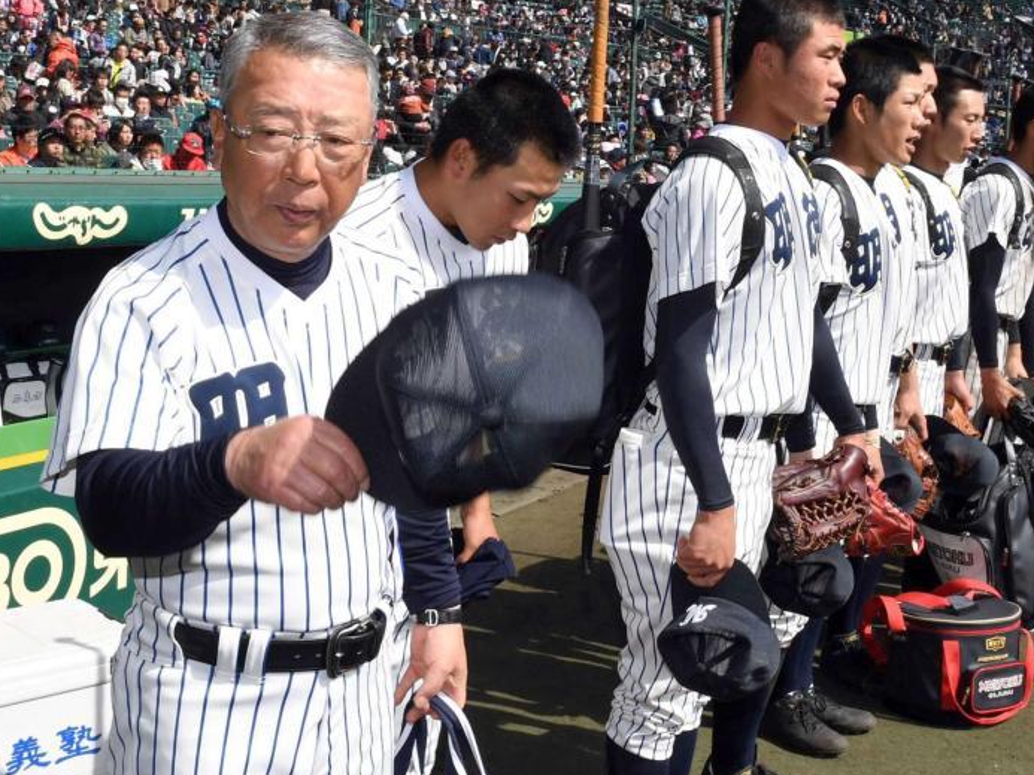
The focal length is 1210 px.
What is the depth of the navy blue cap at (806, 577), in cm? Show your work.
Edges: (759, 579), (853, 579)
Actual size ≈ 25.2 cm
Size in the image = 853 − 759 = 94 px
Distance from the camera = focal length × actual size / size in the image = 1210 × 25.2 / 94 = 324.4 cm
